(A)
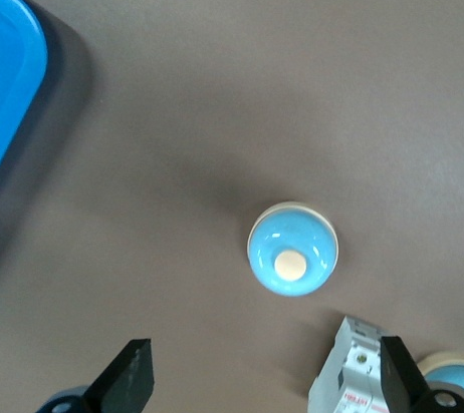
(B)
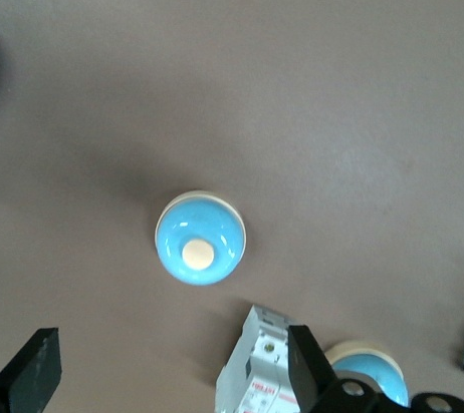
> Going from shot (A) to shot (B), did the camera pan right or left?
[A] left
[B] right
B
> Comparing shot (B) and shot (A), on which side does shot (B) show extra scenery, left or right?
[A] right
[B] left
A
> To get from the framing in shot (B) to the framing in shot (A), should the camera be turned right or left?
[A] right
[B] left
B
